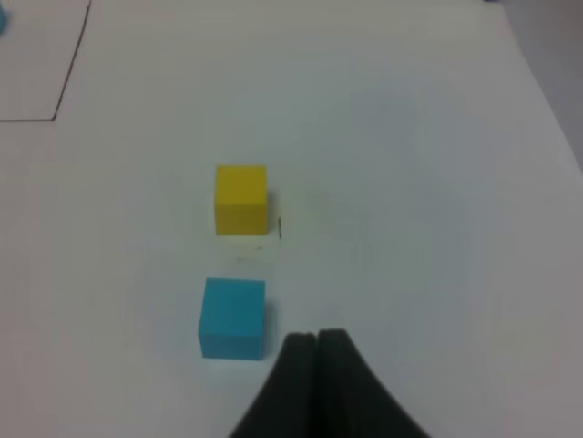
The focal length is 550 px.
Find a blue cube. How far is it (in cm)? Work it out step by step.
Position in the image: (233, 303)
Edge pixels: (230, 357), (233, 279)
Size in pixels = √((233 - 230)² + (357 - 279)²) = 78 px
True size ≈ 5.2 cm
Distance = focal length · true size / size in pixels = 550 · 5.2 / 78 = 36.7 cm
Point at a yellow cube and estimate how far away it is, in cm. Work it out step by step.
Position in the image: (240, 184)
Edge pixels: (240, 166), (240, 234)
Size in pixels = 234 - 166 = 68 px
True size ≈ 5.3 cm
Distance = focal length · true size / size in pixels = 550 · 5.3 / 68 = 42.9 cm
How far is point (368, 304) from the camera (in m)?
0.405
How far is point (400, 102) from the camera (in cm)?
54.8
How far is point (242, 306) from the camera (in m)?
0.357
